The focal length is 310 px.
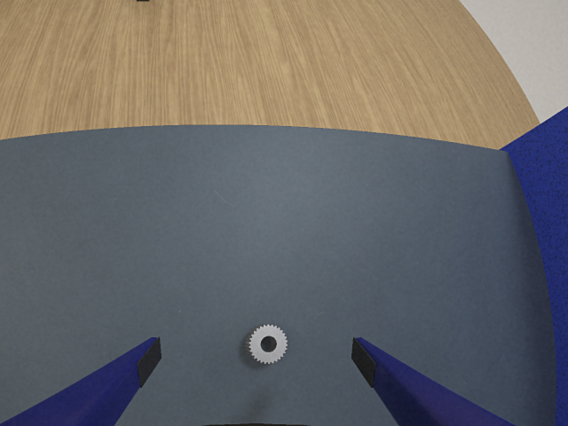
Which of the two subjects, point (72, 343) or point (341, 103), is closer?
point (72, 343)

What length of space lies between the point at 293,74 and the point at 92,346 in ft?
4.552

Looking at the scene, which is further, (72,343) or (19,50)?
(19,50)

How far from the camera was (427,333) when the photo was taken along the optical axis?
244 mm

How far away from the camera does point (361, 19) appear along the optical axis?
181.6 cm

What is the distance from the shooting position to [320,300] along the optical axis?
0.215m

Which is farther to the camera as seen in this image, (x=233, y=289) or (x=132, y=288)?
(x=233, y=289)

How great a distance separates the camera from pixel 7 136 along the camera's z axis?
0.744m

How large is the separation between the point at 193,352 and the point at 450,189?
1.025ft

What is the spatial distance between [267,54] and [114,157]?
4.353ft

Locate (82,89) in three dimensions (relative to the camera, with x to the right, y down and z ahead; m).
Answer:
(-0.753, -0.474, 0.913)

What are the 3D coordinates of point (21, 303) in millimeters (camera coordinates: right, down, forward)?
(-162, 57, 135)

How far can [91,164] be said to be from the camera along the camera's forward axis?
0.182 meters

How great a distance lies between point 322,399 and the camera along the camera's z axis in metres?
0.190

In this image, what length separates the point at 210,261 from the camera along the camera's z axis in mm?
195

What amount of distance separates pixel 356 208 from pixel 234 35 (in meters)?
1.359

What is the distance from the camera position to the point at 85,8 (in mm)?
1031
